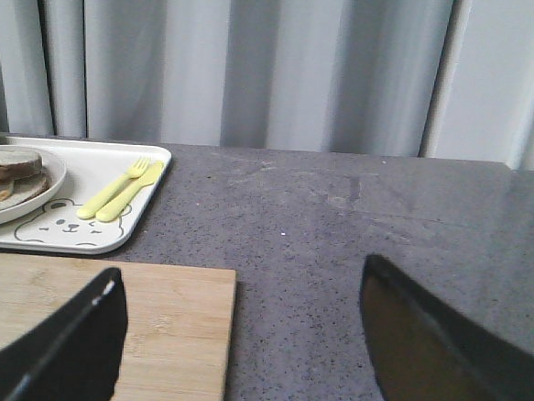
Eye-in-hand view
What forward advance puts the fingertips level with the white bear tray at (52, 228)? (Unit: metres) 0.348m
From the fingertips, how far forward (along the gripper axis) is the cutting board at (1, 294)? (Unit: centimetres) 22.1cm
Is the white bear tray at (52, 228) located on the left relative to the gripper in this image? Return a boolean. true
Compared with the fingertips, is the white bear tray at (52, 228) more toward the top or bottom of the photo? top
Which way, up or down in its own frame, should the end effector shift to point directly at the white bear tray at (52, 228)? down
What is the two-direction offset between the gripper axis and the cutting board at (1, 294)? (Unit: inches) left: 8.0in; down: 6.3in
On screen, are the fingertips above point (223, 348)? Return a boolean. true
